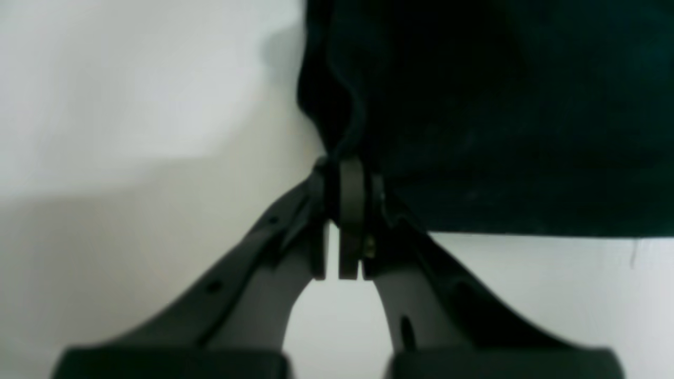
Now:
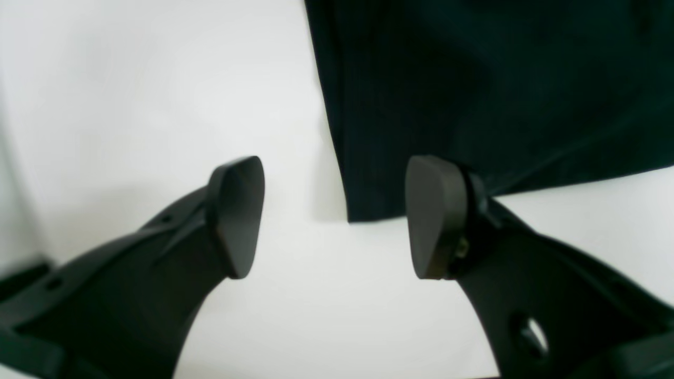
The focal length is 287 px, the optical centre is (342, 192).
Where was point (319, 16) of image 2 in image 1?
[326, 83]
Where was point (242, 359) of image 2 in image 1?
out of view
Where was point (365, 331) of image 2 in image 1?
out of view
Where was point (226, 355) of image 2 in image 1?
out of view
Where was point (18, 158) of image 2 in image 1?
out of view
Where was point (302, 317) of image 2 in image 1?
out of view
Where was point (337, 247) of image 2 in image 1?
out of view
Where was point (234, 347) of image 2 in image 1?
out of view
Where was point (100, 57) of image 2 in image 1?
out of view
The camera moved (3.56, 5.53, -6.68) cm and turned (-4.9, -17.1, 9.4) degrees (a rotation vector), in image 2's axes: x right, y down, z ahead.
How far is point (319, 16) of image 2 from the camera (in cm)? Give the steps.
Same point in image 1: (326, 83)
Lens distortion: small
Corrected for the turn = (326, 83) rotated by (4.9, 17.1, -9.4) degrees = (393, 49)
Parallax in x = 393 − 319 = 74 px
Pixels from centre = 393 − 342 = 51 px
Depth = (focal length × move right − pixels from centre × move ahead) / parallax = (287 × 3.56 − 51 × (-6.68)) / 74 = (1021.72 − (-340.68)) / 74 = 1362.4 / 74 = 18.4 cm
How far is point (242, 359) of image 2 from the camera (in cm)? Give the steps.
Same point in image 1: out of view, so can't triangulate
Depth by eye ≈ 24.5 cm
